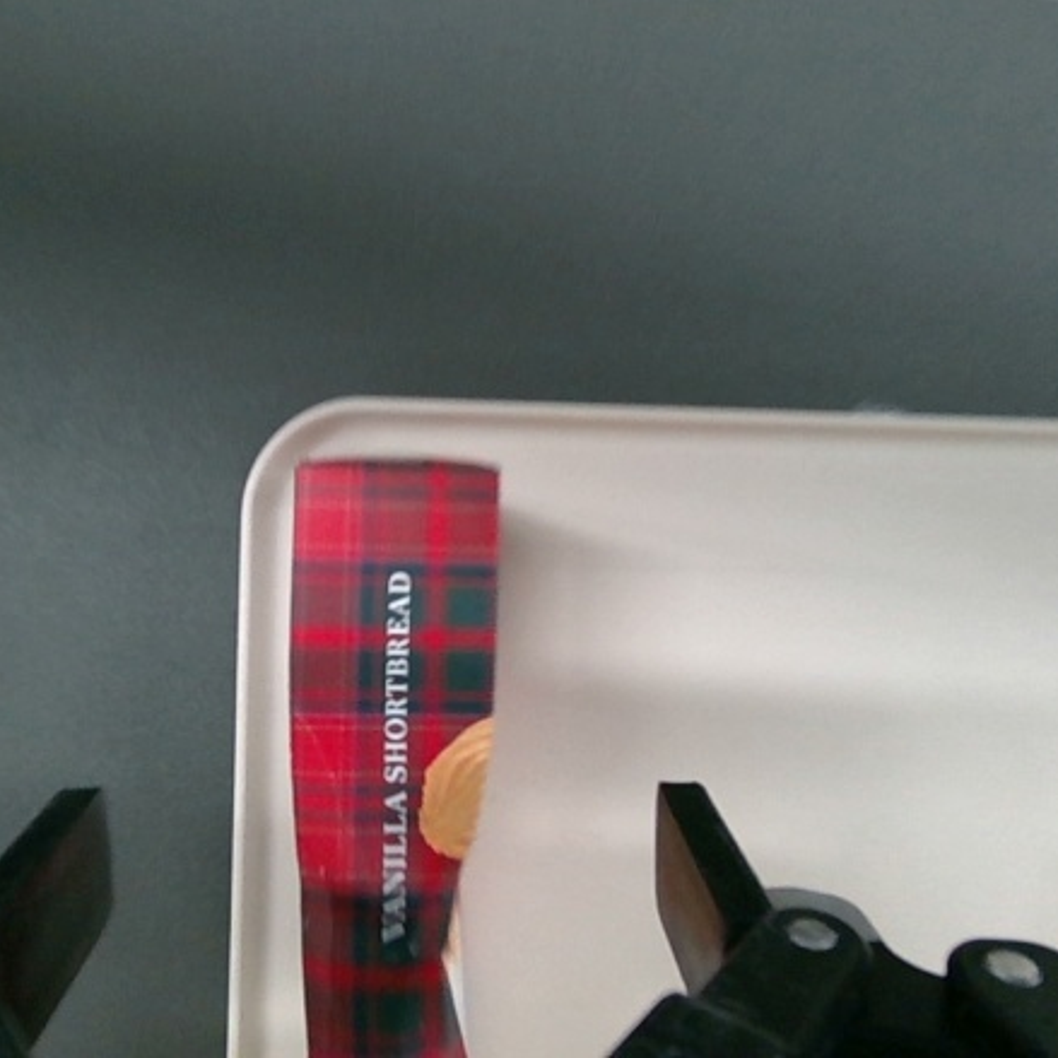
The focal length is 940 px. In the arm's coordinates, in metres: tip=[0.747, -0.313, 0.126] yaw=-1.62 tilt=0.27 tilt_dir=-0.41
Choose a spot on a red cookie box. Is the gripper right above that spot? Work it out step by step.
Red cookie box: pixel (396, 721)
Spot straight below the gripper: (374, 779)
Gap right in the picture ≈ 0.003 m
Gap up in the picture ≈ 0.011 m
Picture right, in the arm's axes = (cos(yaw), sin(yaw)) = (cos(-1.62), sin(-1.62)) = (-0.049, -0.999)
Picture up, in the arm's axes = (-sin(yaw), cos(yaw)) = (0.999, -0.049)
Move = gap right × picture right + gap up × picture up = 0.003 × (-0.049, -0.999) + 0.011 × (0.999, -0.049) = (0.011, -0.004) m
New position = tip + move = (0.747, -0.313) + (0.011, -0.004) = (0.758, -0.317) m
Distance to move = √(0.011² + (-0.004)²) = 0.012 m
Lined up (within 0.02 m)? 0.012 < 0.02, so yes
